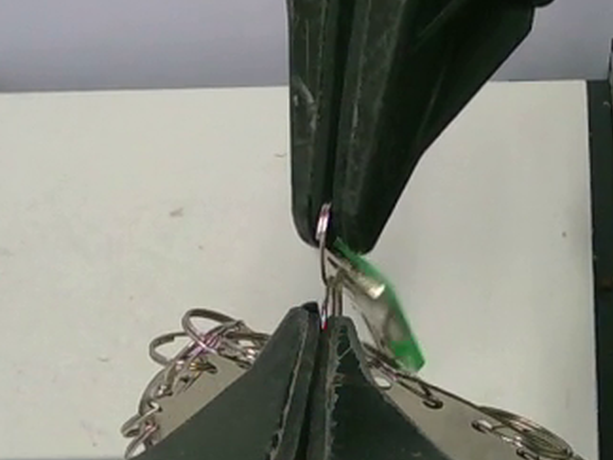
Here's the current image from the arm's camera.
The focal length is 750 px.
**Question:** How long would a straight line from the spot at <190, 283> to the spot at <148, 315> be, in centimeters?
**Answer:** 3.7 cm

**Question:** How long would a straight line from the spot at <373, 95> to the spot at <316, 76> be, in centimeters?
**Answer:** 1.1 cm

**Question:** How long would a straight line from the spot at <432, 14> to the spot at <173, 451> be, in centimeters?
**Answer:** 8.9 cm

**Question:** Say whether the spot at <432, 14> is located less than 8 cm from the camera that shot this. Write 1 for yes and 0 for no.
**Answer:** 0

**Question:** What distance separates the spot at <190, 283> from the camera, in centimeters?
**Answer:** 54.0 cm

